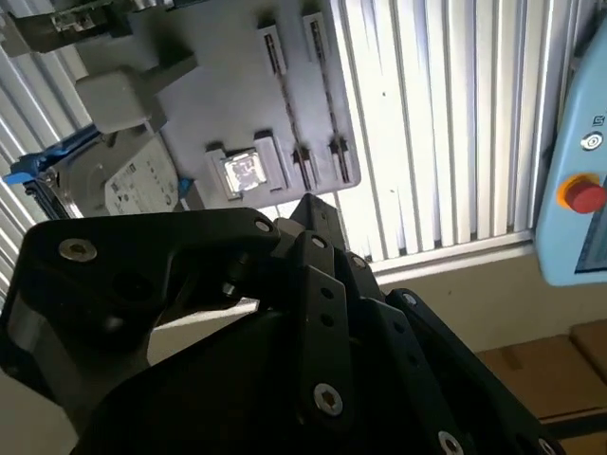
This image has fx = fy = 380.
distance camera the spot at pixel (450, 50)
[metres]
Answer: 0.314 m
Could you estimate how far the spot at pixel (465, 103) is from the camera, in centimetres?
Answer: 33.8 cm
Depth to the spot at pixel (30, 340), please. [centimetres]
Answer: 6.8 cm
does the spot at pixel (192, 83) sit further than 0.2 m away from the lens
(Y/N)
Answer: Y
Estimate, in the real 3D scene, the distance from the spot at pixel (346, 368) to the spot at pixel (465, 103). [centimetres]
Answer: 33.1 cm
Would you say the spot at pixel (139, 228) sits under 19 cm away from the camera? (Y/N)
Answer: Y
